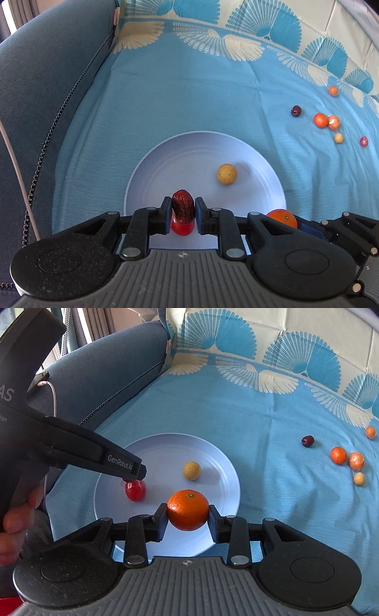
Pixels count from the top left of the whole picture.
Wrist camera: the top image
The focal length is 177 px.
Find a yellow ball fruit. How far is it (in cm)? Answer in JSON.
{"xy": [227, 174], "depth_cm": 21.1}
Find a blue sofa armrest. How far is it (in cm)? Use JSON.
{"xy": [47, 95], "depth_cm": 17.2}
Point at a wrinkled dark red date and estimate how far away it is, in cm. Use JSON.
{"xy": [183, 205], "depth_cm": 13.7}
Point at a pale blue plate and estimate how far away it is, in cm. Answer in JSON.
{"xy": [189, 161], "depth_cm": 22.7}
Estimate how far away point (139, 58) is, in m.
0.33
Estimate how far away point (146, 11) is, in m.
0.35
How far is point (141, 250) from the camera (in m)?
0.06
